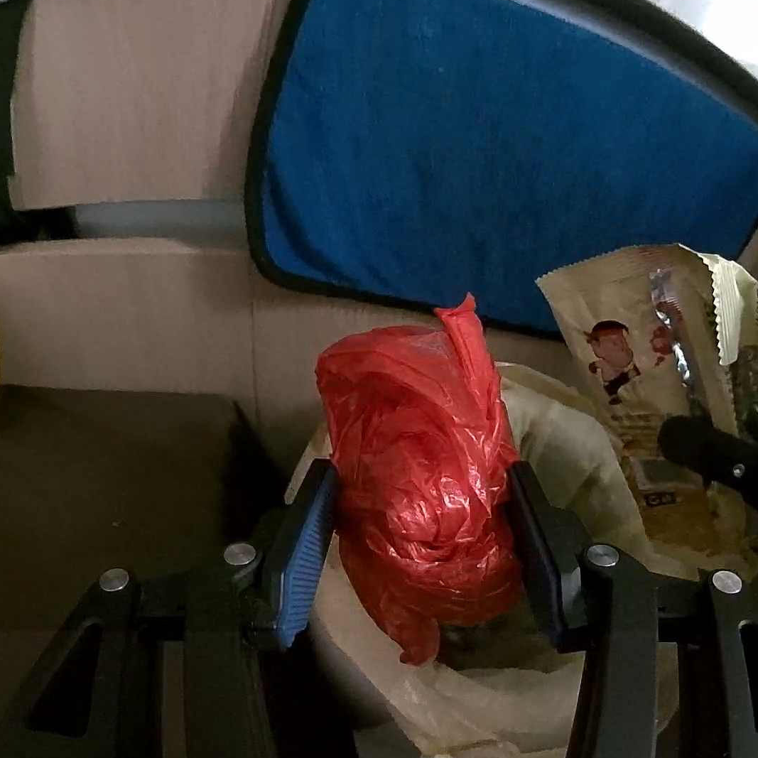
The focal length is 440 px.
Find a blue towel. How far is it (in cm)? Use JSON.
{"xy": [447, 143], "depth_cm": 20.2}
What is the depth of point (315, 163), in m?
0.193
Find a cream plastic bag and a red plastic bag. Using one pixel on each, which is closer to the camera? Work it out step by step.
Cream plastic bag: at (506, 717), depth: about 13.7 cm
Red plastic bag: at (423, 447), depth: about 10.0 cm
Compare the depths: 10.0 < 13.7
Closer to the camera: red plastic bag
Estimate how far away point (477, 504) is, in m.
0.098
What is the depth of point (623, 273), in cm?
15.0
